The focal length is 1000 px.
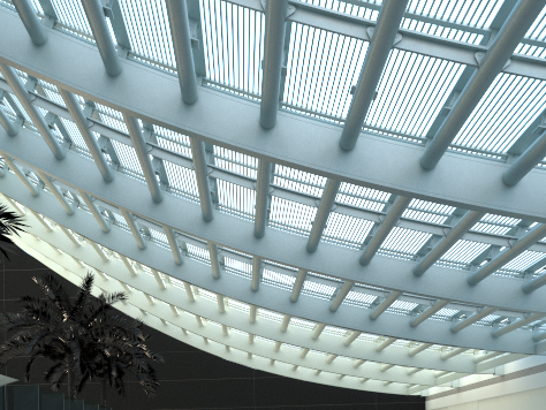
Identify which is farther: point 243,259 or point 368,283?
point 243,259

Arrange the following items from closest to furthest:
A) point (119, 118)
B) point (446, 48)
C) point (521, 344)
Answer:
point (446, 48) → point (119, 118) → point (521, 344)

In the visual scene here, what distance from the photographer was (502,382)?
2979cm

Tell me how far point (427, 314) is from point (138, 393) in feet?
73.7

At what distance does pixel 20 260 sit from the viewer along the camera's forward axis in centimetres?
4295

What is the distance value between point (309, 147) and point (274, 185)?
3124 mm

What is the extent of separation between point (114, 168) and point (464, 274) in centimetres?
647

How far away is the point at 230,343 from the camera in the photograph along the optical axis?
35763mm

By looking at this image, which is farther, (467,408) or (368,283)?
(467,408)

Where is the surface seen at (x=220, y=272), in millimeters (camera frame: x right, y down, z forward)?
(-1237, 1576, 24058)

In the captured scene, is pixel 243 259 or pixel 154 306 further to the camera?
pixel 154 306

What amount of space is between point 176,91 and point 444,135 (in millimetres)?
3232

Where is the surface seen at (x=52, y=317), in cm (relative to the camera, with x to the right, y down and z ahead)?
(-668, 331, 3015)

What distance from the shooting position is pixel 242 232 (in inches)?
712

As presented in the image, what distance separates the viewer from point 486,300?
58.8 feet

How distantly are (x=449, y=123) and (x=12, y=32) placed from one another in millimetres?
5287

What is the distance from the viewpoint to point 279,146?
1212 centimetres

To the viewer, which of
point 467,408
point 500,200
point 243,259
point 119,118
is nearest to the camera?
point 500,200

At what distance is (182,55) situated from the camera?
1080cm

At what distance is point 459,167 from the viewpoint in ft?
39.8

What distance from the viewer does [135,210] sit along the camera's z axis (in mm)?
18133

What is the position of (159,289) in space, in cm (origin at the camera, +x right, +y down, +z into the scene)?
(-337, 247, 3004)

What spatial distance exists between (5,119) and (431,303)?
30.4 feet
